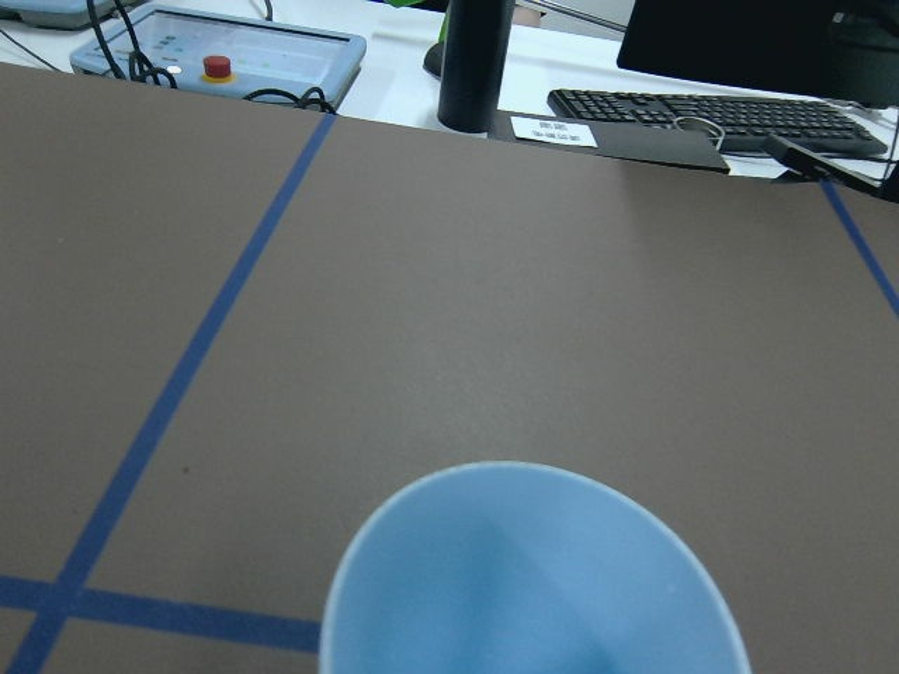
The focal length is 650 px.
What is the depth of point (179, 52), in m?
0.751
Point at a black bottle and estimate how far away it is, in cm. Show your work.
Pixel: (479, 24)
Edges: (442, 61), (502, 67)
Apparent size = √((502 - 442)² + (67 - 61)²) = 60 px
Real size ≈ 6.7 cm
Depth = focal length × real size / apparent size = 650 × 6.7 / 60 = 72.6 cm
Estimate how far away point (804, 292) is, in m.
0.413
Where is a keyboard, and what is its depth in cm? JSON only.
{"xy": [812, 125], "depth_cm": 85.4}
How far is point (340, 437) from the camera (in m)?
0.284
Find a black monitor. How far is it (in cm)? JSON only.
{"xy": [816, 48], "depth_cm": 57.8}
